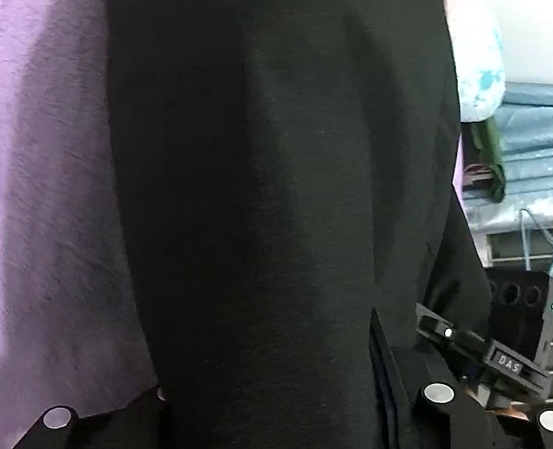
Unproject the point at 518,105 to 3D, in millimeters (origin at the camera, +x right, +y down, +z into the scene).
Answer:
(1004, -515, 1357)

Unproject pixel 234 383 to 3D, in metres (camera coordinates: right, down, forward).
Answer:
(-0.009, 0.032, 0.075)

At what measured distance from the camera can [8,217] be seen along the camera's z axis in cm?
8.5

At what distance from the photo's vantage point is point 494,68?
80.5 centimetres

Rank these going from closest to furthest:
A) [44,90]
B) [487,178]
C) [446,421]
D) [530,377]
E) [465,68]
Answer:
[446,421] → [44,90] → [530,377] → [465,68] → [487,178]

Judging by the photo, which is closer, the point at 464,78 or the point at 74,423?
the point at 74,423

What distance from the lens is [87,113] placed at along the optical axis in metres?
0.104

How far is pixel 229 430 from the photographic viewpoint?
0.239 feet

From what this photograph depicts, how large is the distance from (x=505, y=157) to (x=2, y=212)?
5.280ft

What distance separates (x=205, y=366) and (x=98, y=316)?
4.5cm

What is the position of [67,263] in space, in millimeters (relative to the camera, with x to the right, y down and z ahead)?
(-58, 10, 97)

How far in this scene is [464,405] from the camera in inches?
2.80

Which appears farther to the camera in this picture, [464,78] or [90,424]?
[464,78]

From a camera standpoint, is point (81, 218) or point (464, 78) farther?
point (464, 78)

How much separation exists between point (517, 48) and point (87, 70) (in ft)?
4.966

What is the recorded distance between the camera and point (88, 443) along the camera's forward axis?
6.9cm

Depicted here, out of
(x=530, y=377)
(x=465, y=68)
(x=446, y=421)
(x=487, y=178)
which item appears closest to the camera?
(x=446, y=421)

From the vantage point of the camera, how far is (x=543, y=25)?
96.9cm

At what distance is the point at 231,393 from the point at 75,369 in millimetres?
53

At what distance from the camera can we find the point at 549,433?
57 millimetres

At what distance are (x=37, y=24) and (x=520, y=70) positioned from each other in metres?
1.651

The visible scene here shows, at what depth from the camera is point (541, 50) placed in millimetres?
1091
